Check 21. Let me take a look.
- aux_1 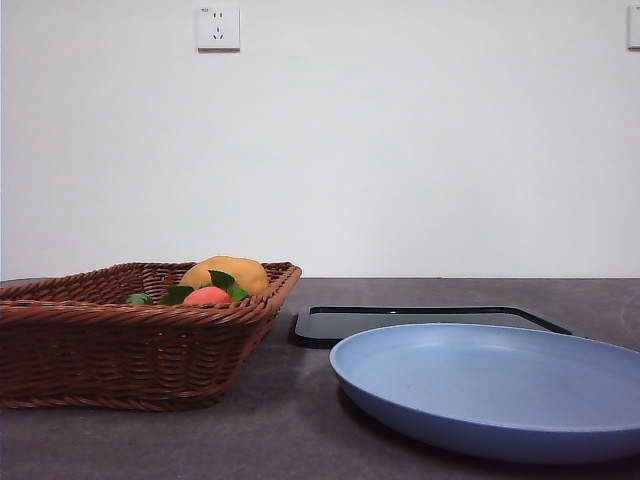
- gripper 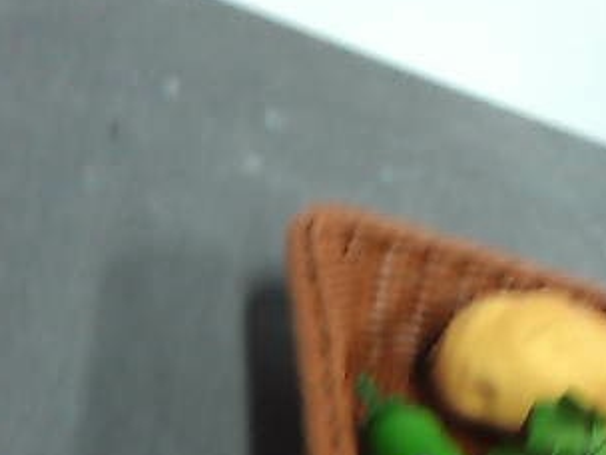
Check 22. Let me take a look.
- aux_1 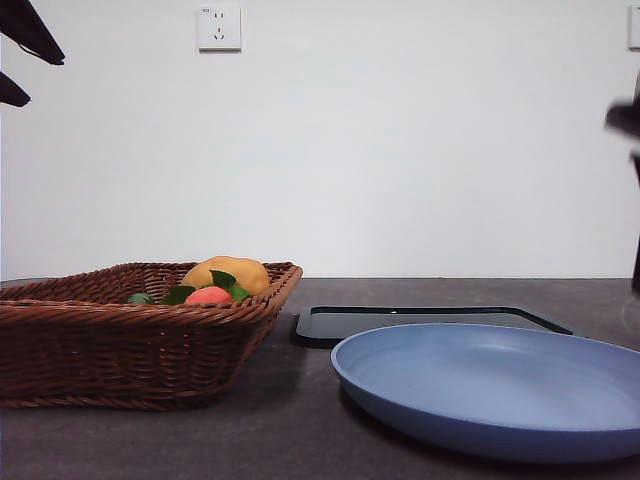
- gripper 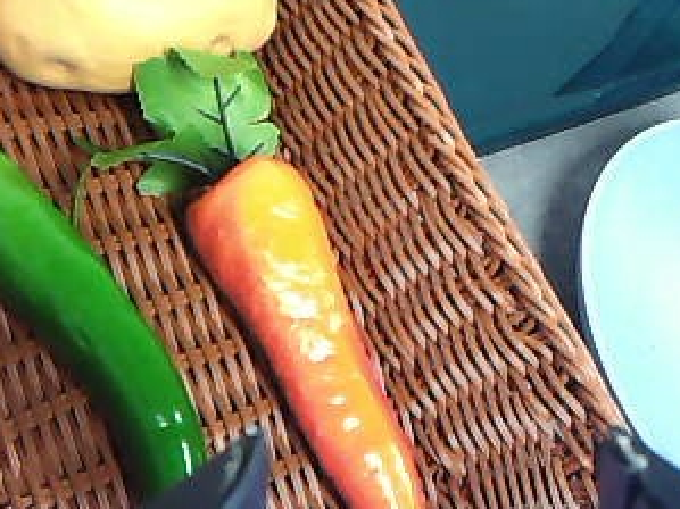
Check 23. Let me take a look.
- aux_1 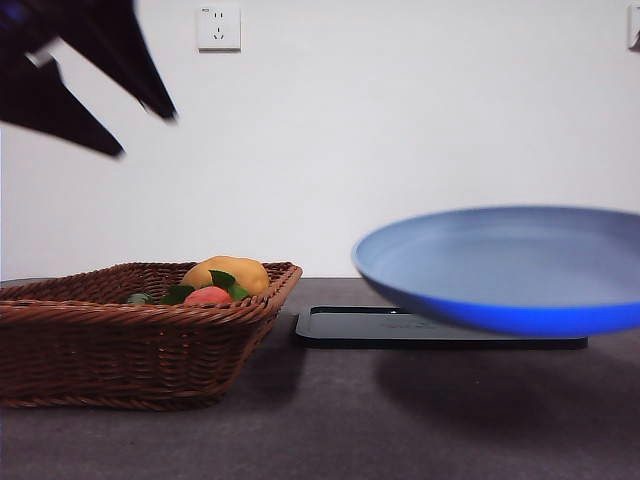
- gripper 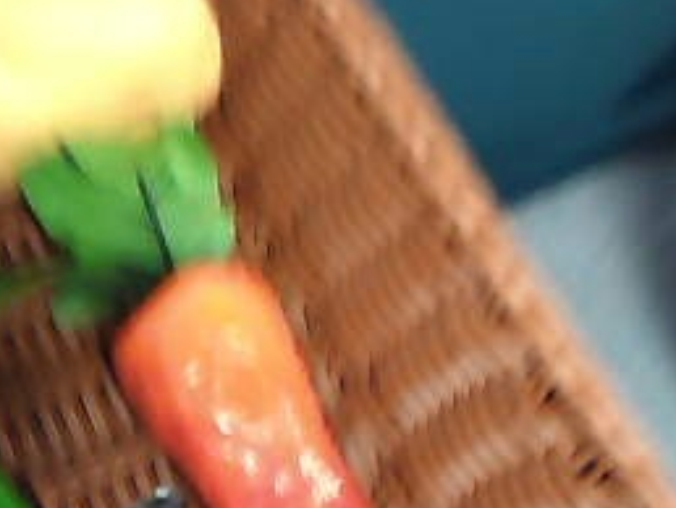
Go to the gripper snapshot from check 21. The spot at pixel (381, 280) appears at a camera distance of forty centimetres.
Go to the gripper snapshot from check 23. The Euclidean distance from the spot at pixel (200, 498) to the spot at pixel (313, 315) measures six centimetres.
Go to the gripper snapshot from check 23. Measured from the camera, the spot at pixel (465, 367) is twenty-eight centimetres away.
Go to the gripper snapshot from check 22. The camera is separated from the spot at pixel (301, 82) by thirty-seven centimetres.
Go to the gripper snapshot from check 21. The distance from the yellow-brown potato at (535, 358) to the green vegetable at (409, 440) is seven centimetres.
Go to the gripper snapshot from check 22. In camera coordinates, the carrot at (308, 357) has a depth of thirty-one centimetres.
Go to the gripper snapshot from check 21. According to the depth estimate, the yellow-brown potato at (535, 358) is thirty-five centimetres from the camera.
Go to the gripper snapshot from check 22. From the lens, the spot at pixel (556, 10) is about forty-eight centimetres away.
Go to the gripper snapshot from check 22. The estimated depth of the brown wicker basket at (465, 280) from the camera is thirty-three centimetres.
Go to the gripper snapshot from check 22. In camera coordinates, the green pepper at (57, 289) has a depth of twenty-nine centimetres.
